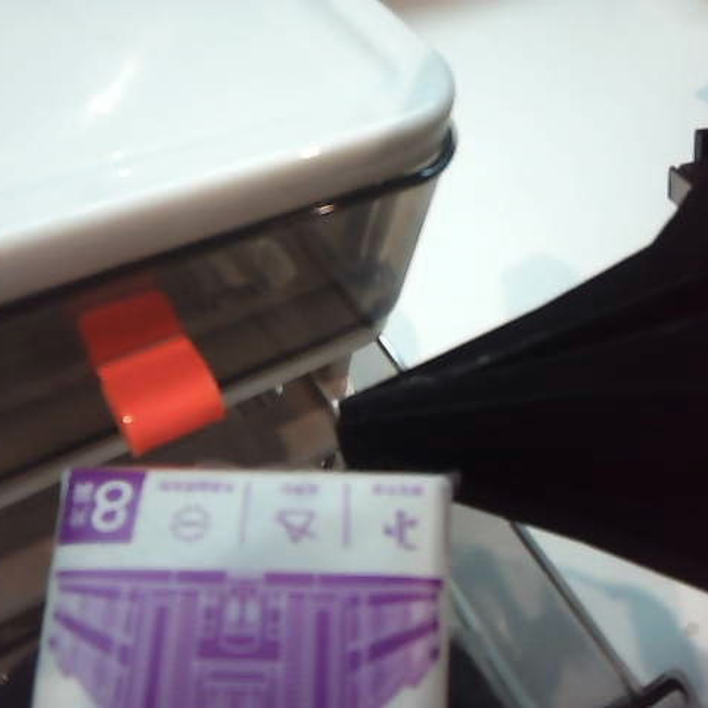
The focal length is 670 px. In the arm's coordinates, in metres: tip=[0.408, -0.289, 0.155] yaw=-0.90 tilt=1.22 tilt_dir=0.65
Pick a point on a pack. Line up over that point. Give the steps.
Pack: at (244, 592)
Spot straight below the gripper: (256, 624)
Gap right in the picture ~ -0.001 m
Gap up in the picture ~ -0.004 m
Picture right, in the arm's axes = (cos(yaw), sin(yaw)) = (cos(-0.90), sin(-0.90)) = (0.622, -0.783)
Picture up, in the arm's axes = (-sin(yaw), cos(yaw)) = (0.783, 0.622)
Move = gap right * picture right + gap up * picture up = -0.001 * (0.622, -0.783) + (-0.004) * (0.783, 0.622) = (-0.004, -0.002) m
New position = tip + move = (0.408, -0.289) + (-0.004, -0.002) = (0.404, -0.291) m
Distance to move = sqrt((-0.004)**2 + (-0.002)**2) = 0.004 m
Lined up before moving (within 0.02 m)? 0.004 < 0.02, so yes
